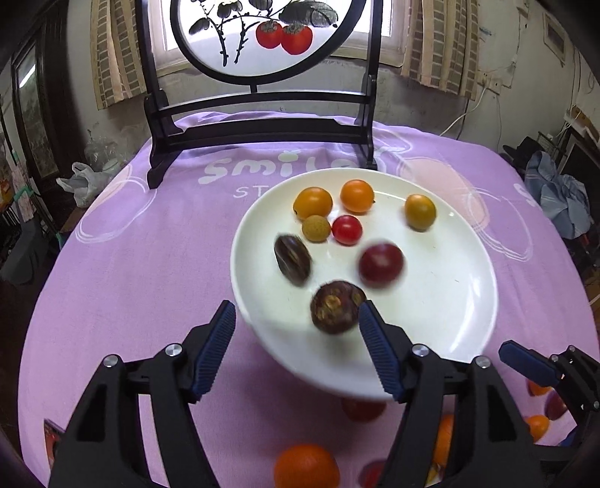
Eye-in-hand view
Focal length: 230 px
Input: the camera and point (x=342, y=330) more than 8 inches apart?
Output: No
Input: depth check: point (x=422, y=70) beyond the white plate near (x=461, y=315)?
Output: Yes
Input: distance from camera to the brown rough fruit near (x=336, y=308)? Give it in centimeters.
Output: The brown rough fruit near (x=336, y=308) sits about 16.0 centimeters away.
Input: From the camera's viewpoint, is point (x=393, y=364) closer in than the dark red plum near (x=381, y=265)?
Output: Yes
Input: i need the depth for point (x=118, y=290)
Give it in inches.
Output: Depth: 7.5 inches.
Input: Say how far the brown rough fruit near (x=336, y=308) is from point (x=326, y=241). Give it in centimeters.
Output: My estimate is 8.7 centimeters.
